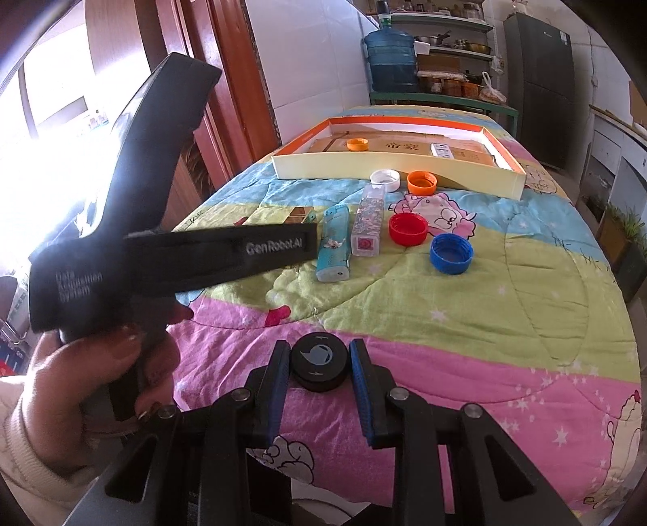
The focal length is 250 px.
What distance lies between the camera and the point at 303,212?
0.678ft

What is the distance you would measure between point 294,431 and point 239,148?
45.7 cm

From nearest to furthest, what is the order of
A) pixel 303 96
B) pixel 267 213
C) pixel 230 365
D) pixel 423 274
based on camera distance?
pixel 230 365
pixel 423 274
pixel 267 213
pixel 303 96

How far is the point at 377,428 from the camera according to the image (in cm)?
6.6

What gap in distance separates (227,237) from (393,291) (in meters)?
0.108

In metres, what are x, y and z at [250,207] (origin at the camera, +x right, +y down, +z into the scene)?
(-0.080, -0.084, 0.263)

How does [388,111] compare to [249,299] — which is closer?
[249,299]

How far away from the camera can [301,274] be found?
17.5cm

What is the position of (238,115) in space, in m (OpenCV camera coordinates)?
(-0.144, -0.291, 0.345)

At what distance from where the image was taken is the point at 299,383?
0.120 m

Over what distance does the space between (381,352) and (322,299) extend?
0.052m

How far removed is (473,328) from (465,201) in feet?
0.475

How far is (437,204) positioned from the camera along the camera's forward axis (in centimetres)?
20.7

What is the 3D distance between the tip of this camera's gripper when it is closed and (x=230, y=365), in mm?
56

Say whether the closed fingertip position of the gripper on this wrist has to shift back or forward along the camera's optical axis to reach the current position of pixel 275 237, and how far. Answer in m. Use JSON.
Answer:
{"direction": "back", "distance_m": 0.032}

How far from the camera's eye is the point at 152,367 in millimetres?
86

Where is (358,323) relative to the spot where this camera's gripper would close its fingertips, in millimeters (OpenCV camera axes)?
(20, -13, 12)

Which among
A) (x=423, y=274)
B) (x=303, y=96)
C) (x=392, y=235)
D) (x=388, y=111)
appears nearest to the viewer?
(x=423, y=274)

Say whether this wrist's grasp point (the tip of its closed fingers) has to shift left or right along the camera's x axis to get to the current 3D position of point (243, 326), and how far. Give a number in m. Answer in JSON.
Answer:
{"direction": "left", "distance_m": 0.051}

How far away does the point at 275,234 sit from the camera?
0.097 meters

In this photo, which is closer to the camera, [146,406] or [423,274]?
[146,406]

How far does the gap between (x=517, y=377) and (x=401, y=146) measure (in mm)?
333

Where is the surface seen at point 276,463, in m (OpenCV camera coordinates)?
(-0.021, 0.087, 0.095)

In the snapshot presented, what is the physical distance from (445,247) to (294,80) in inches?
21.48

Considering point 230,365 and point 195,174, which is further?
point 195,174

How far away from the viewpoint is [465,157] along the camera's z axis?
27.5 cm

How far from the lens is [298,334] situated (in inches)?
5.66
